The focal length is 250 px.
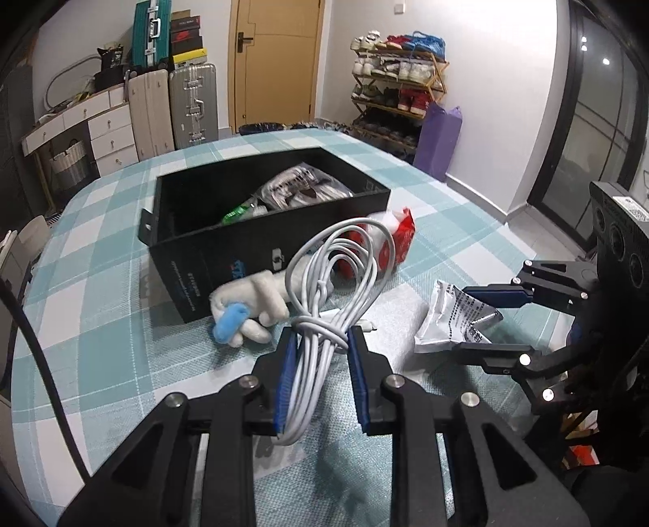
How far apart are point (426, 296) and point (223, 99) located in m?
2.457

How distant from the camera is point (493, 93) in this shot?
90.0cm

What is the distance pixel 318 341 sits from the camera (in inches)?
4.42

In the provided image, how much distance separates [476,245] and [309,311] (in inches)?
10.24

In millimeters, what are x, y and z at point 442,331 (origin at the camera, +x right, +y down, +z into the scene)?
(83, 43, 155)

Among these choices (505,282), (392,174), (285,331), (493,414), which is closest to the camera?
(493,414)

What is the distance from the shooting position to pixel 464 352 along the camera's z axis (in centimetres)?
13.2

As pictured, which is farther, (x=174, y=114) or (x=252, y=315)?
(x=174, y=114)

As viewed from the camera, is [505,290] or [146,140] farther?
[146,140]

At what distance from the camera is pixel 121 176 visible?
0.367 meters

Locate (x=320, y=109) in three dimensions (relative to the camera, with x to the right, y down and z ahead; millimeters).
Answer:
(-33, -1772, 2360)

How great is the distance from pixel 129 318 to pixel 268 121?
2.592m

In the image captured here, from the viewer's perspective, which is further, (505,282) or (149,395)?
(505,282)

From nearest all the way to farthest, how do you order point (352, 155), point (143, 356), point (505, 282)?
point (143, 356)
point (505, 282)
point (352, 155)

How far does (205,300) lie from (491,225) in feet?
1.312

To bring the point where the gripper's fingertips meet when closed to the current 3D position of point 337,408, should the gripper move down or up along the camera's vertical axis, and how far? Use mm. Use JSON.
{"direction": "down", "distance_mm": 50}

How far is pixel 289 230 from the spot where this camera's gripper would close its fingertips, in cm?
6.9

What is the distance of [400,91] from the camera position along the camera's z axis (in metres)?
1.232

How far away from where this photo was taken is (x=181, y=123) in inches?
53.42

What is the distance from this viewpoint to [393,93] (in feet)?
4.418

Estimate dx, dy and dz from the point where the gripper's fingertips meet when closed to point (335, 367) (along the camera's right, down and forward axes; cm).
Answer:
(0.8, 3.0, 2.5)

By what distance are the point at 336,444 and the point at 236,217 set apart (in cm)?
18.0

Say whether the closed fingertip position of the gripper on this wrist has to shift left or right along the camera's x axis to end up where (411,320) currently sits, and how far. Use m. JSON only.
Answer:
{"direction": "right", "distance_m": 0.070}

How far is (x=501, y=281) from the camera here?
0.234 m

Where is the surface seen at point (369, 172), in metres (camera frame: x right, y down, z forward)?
(0.080, -0.166, 0.403)

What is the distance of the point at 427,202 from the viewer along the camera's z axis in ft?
1.129

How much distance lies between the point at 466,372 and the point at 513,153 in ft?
4.873
